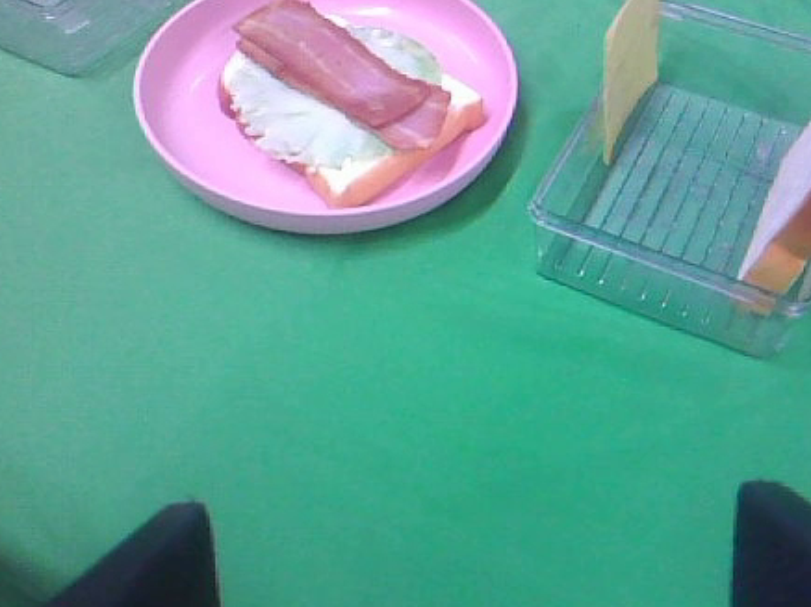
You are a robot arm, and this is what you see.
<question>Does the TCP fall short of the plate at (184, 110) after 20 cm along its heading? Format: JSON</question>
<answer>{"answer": true}</answer>
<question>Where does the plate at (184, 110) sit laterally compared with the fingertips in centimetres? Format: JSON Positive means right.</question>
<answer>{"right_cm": -14.4}</answer>
